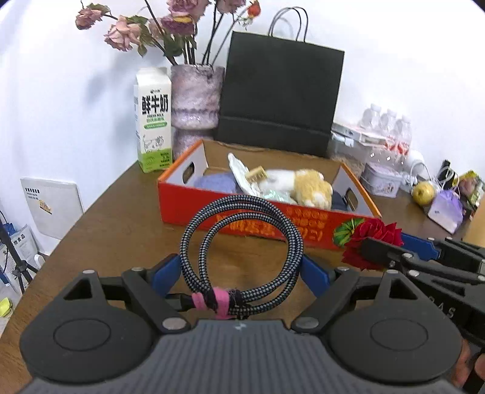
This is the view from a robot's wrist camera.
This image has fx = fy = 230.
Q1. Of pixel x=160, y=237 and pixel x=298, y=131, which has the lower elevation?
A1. pixel x=160, y=237

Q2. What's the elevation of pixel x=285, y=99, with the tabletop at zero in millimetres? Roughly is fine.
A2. 180

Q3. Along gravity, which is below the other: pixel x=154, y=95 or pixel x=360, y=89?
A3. pixel x=154, y=95

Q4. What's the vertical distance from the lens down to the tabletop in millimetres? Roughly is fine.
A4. 210

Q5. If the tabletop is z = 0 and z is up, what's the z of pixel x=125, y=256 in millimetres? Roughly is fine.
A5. 0

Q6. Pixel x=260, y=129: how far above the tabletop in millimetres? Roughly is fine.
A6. 105

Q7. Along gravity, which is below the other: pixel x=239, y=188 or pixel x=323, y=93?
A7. pixel x=239, y=188

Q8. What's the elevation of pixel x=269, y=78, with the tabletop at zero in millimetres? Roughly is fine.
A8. 220

